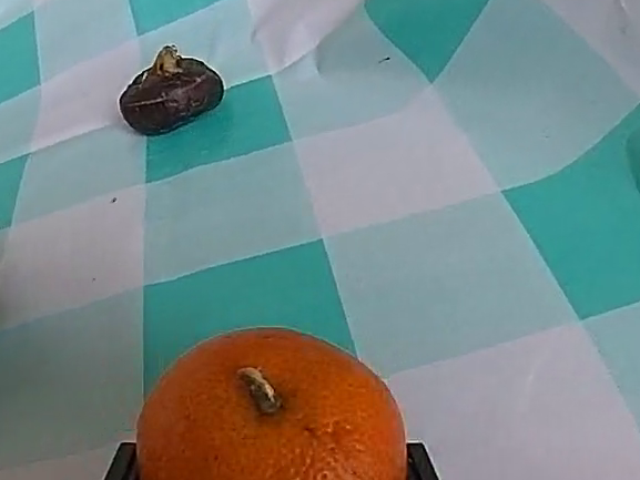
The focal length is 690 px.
| the dark fruit at [176, 88] width, estimated | 39 mm |
| the orange at [268, 442] z distance from camera | 98 mm |
